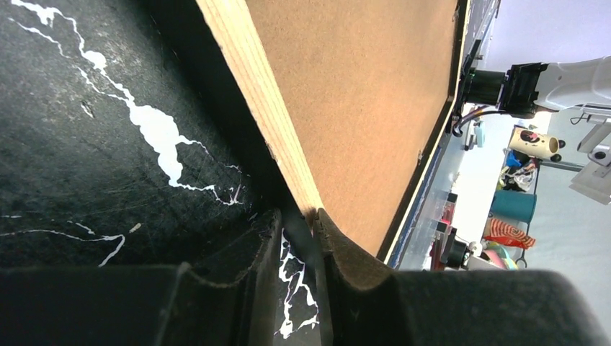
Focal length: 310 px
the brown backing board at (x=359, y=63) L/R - right
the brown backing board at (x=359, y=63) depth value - 174 millimetres
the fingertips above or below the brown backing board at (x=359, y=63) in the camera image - below
